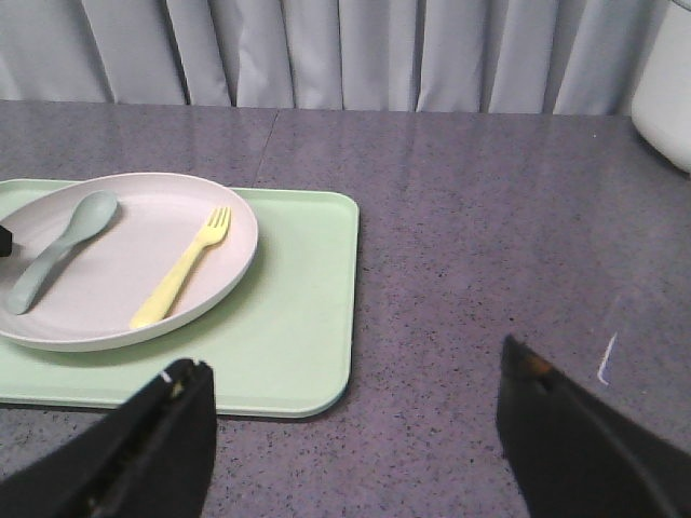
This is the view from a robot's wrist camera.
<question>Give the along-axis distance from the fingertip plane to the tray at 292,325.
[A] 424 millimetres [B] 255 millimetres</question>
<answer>B</answer>
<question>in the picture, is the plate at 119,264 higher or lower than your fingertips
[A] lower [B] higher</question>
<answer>B</answer>
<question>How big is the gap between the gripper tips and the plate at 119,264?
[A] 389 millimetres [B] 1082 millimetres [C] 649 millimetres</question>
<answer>A</answer>
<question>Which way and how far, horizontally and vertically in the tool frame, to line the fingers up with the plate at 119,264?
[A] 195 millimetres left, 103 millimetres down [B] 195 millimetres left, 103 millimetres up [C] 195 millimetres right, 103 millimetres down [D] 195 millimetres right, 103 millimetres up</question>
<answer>A</answer>
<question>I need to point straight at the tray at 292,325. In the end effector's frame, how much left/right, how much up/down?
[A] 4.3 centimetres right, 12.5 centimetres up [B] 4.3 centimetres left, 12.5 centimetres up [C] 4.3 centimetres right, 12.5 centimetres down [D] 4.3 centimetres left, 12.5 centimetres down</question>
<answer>D</answer>
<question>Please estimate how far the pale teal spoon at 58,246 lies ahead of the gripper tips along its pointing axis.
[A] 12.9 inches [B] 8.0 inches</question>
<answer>A</answer>
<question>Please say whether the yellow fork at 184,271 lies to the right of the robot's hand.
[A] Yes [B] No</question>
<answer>B</answer>
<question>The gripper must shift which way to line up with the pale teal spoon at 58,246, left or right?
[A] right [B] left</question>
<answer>B</answer>
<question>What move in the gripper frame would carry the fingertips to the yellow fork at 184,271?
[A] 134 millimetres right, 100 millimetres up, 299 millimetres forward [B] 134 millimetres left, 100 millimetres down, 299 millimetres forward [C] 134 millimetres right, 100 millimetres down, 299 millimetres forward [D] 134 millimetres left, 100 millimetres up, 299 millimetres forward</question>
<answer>B</answer>
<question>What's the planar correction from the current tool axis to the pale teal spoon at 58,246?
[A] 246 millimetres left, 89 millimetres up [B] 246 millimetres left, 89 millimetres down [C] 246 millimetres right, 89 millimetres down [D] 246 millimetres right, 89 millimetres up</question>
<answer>B</answer>
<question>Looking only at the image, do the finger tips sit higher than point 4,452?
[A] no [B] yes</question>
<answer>B</answer>
